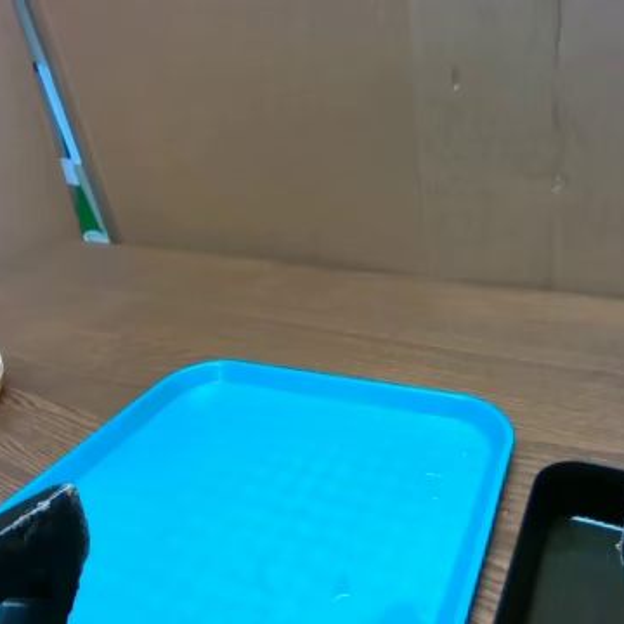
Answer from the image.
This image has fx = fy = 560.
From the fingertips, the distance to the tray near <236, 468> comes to thirty-two centimetres.
